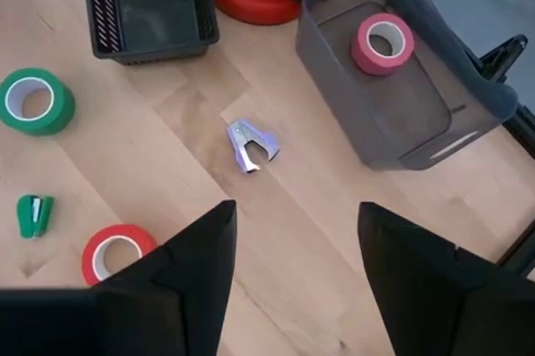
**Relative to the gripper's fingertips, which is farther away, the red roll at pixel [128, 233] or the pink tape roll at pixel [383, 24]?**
the pink tape roll

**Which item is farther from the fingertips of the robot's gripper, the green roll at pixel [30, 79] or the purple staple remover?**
the green roll

